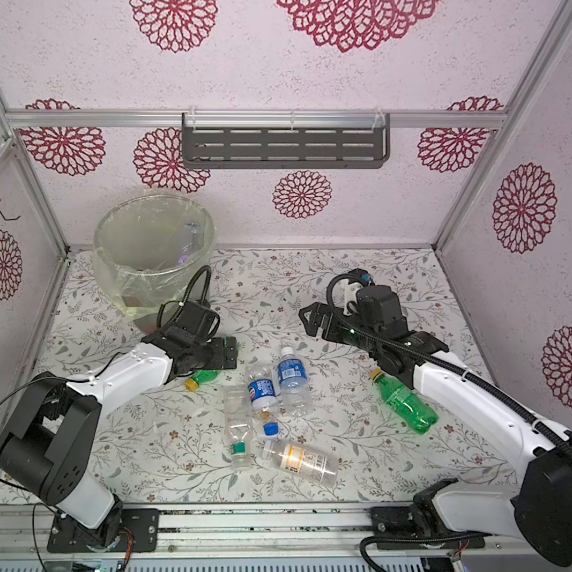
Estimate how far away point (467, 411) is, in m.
0.515
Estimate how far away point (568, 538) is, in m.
0.408
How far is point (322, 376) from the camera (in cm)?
96.2
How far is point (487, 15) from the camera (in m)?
0.806
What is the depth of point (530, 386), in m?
0.911
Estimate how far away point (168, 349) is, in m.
0.651
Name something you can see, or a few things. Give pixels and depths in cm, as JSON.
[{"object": "Pocari bottle white cap", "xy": [293, 395], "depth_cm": 93.4}, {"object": "clear bottle green cap", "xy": [238, 395], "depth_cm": 88.2}, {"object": "Pocari bottle blue cap", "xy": [260, 386], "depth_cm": 88.1}]
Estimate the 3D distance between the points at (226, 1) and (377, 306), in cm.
65.6
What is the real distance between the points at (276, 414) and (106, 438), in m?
0.377
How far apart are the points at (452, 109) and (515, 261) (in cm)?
39.5
